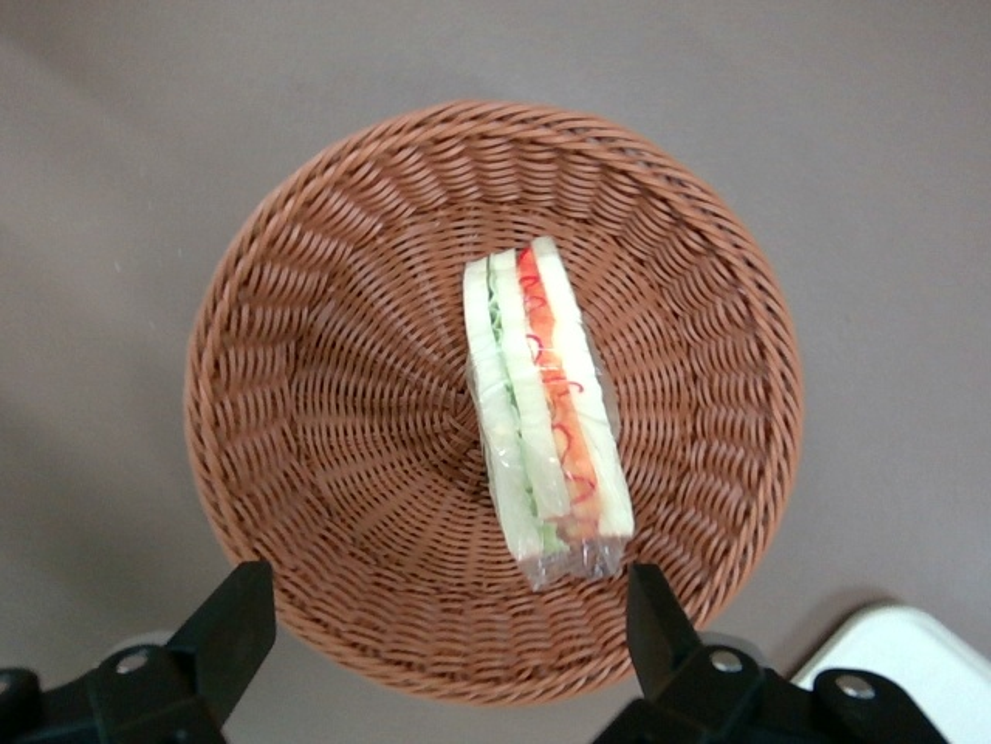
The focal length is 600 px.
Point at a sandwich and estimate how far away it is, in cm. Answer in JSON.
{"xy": [541, 414], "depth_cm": 23.2}
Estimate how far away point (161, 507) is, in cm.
34.8
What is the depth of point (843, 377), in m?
0.335
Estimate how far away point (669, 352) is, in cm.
31.8
